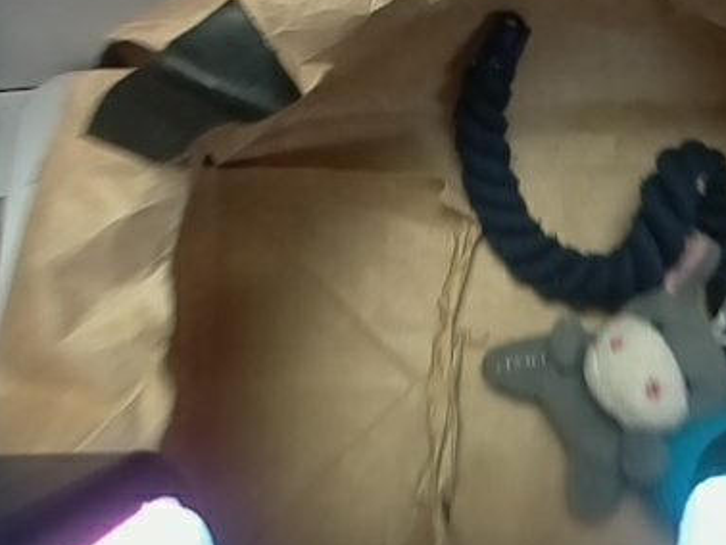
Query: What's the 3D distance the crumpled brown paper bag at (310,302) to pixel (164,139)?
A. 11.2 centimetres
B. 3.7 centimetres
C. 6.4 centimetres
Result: A.
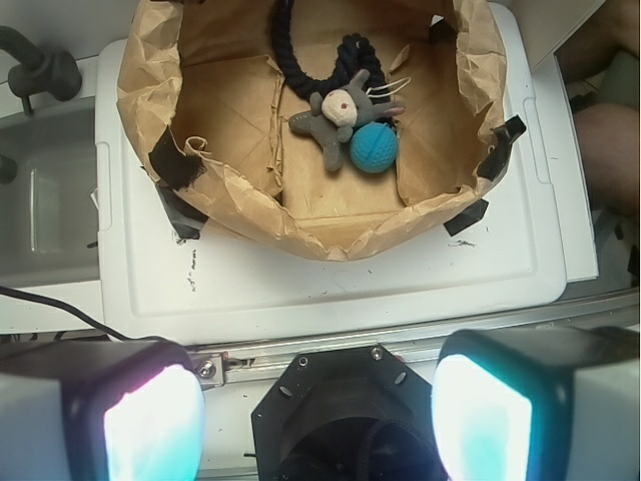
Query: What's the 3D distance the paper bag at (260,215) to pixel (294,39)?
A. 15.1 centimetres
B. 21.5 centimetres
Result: B.
